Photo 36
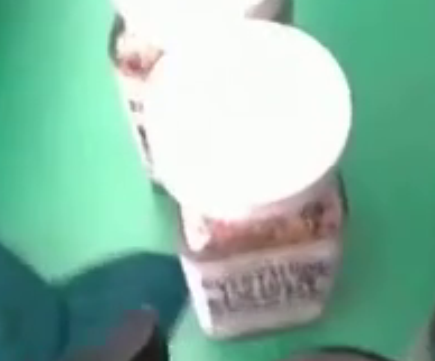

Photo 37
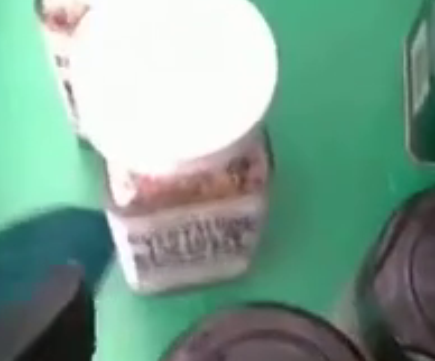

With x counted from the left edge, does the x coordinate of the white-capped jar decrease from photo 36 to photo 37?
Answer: yes
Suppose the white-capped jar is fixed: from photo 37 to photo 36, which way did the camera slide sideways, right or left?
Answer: left
